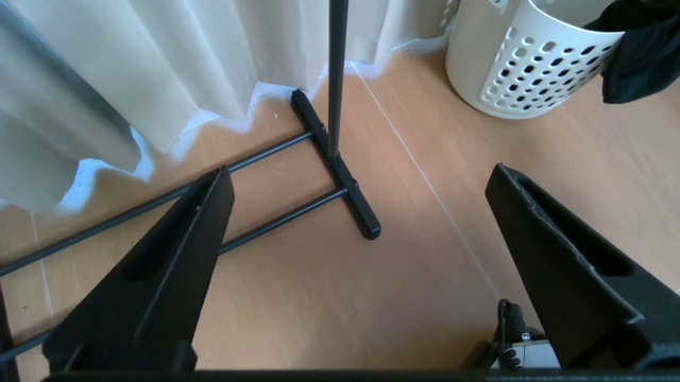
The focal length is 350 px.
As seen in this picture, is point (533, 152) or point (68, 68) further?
point (533, 152)

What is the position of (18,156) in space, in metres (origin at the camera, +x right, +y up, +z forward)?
(-0.590, 0.063, 0.645)

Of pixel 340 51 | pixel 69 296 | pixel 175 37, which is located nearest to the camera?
pixel 340 51

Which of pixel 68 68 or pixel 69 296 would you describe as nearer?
pixel 68 68

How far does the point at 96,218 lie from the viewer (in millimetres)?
785

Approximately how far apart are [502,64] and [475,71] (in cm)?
8.5

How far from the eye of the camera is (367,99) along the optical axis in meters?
0.903

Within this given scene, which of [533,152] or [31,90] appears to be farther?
[533,152]

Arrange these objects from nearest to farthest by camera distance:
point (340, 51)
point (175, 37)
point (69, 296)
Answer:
1. point (340, 51)
2. point (175, 37)
3. point (69, 296)

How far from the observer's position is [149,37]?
61.0 centimetres

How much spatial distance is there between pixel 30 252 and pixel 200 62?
1.888 ft

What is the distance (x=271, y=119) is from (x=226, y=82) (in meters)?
0.182

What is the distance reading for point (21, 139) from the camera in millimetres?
640

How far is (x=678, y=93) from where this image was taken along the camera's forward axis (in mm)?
931

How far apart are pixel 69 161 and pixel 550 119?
3.770ft

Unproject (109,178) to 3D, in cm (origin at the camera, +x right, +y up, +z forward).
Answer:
(-53.0, 2.8, 81.5)

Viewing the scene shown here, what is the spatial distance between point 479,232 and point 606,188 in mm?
345

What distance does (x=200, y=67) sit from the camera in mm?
665

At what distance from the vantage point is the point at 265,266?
747mm

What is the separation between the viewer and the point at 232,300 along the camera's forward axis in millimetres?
721

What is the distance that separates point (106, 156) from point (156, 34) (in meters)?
0.276

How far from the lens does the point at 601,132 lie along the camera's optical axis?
0.884 metres

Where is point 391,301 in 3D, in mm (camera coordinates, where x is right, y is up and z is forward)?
(117, -233, 728)
